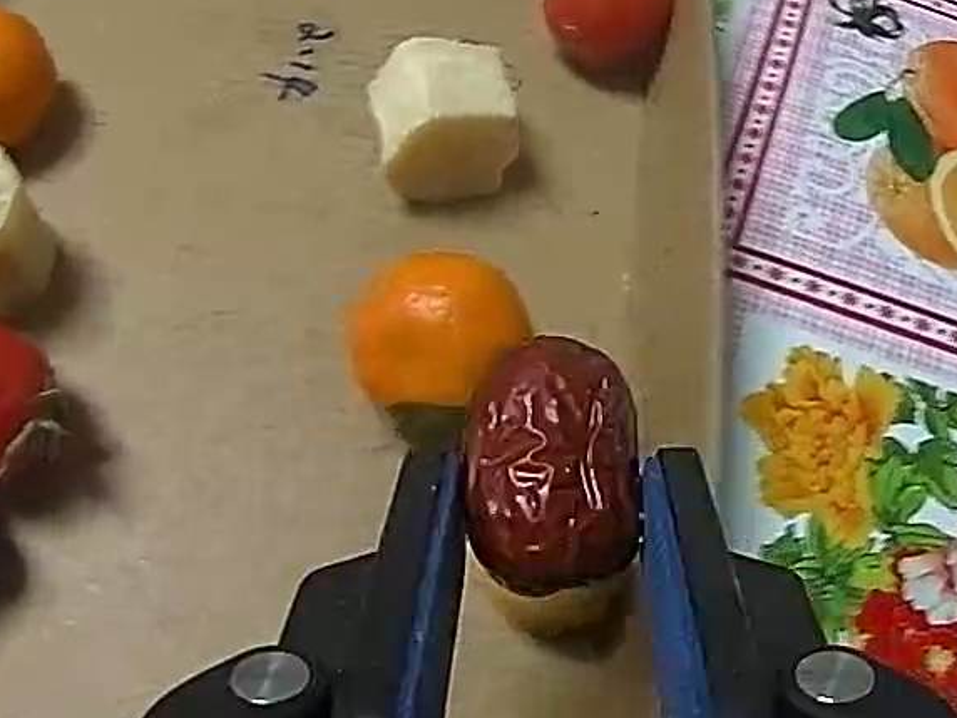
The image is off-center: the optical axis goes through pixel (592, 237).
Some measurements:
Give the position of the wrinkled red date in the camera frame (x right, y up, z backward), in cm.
(0.1, -2.8, -11.4)
